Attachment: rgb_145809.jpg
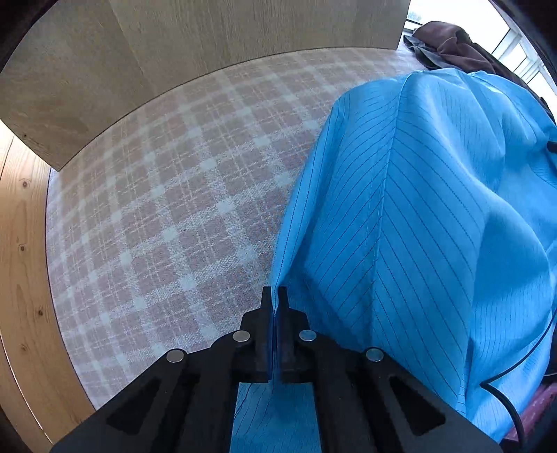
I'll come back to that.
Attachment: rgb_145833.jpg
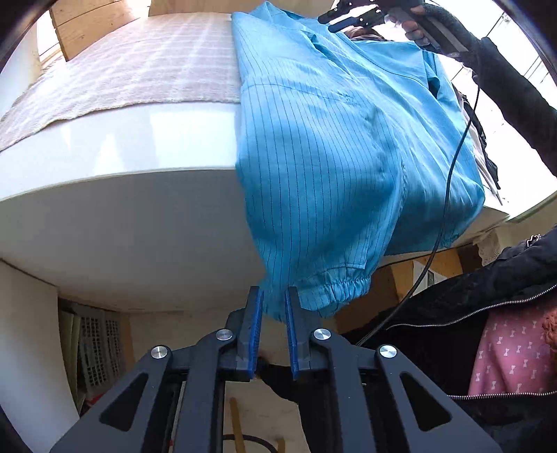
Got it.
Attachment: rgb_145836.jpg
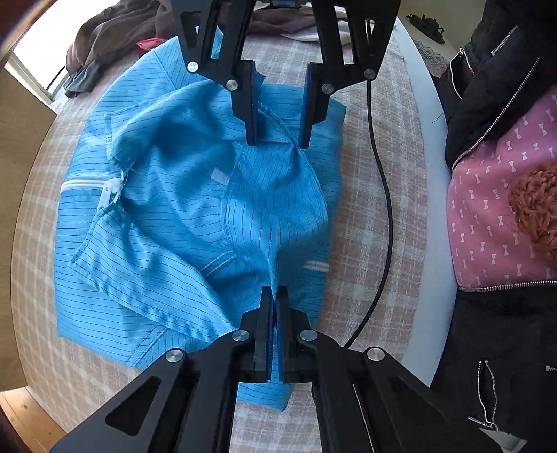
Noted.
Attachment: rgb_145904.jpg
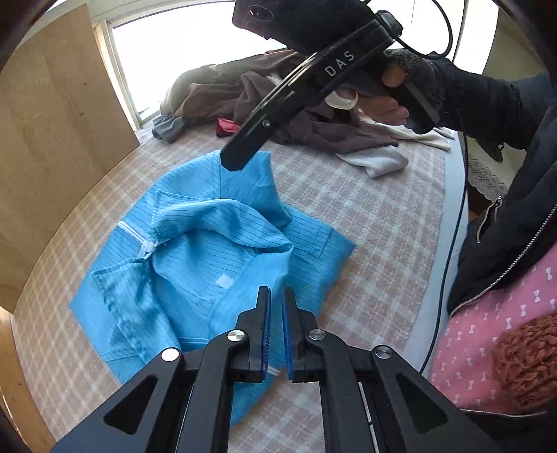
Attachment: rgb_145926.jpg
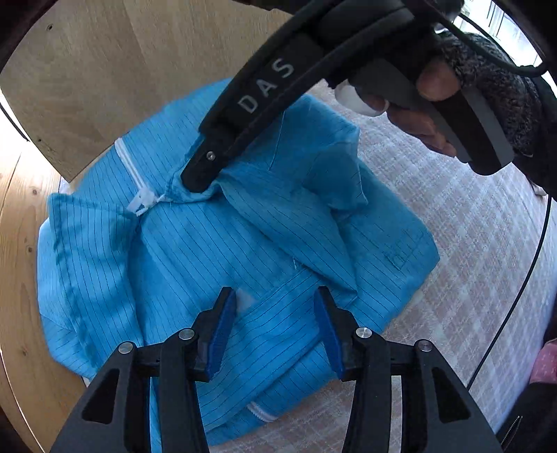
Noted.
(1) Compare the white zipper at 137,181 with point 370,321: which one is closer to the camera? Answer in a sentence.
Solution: That's point 370,321.
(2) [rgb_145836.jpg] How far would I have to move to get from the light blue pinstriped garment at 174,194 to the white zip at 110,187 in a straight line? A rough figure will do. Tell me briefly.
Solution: Somewhere around 6 centimetres.
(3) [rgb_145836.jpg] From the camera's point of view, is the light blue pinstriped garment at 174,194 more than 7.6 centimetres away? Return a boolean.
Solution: true
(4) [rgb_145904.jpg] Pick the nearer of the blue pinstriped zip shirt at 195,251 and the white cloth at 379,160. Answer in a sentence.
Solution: The blue pinstriped zip shirt is in front.
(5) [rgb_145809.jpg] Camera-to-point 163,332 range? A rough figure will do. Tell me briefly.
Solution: About 13 centimetres.
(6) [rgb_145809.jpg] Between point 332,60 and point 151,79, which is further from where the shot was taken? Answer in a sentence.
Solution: The more distant is point 332,60.
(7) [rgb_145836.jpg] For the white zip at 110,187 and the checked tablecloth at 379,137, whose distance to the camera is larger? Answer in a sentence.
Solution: The checked tablecloth is the farther one.
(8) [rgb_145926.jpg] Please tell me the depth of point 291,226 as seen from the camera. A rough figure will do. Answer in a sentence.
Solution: It's about 11 centimetres away.
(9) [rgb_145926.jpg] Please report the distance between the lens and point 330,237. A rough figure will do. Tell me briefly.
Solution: Around 11 centimetres.
